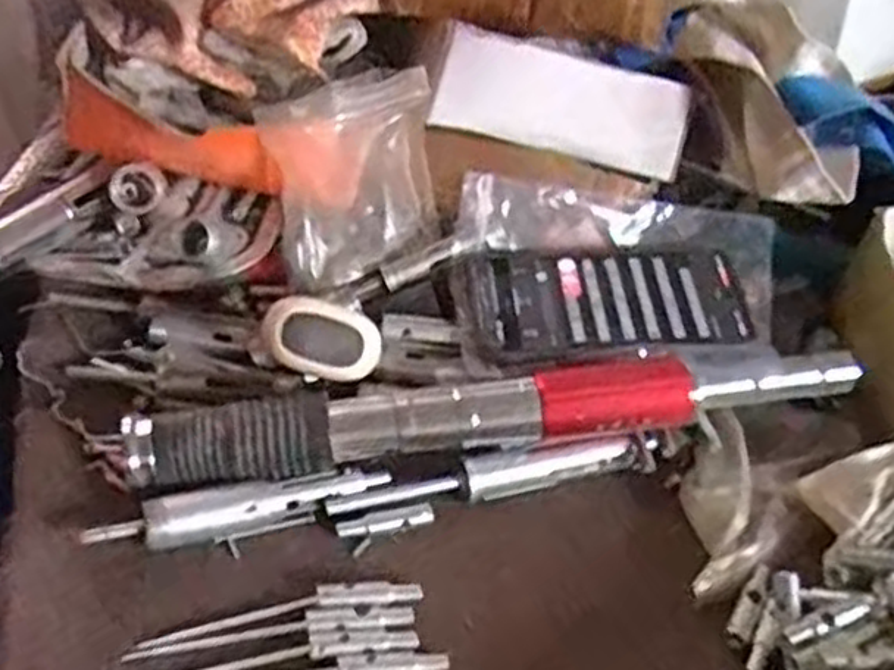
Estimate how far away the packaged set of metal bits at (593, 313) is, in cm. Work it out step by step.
Edge pixels: (469, 308), (746, 304)
Real size: about 16.4 cm
Apparent size = sqrt((746 - 469)^2 + (308 - 304)^2) = 277 px
Focal length: about 940 px
Depth = focal length * real size / apparent size = 940 * 16.4 / 277 = 55.7 cm
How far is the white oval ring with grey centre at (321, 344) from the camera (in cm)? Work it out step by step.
Edge pixels: (262, 321), (381, 358)
Real size: about 6.9 cm
Apparent size = sqrt((381 - 262)^2 + (358 - 321)^2) = 125 px
Depth = focal length * real size / apparent size = 940 * 6.9 / 125 = 51.9 cm
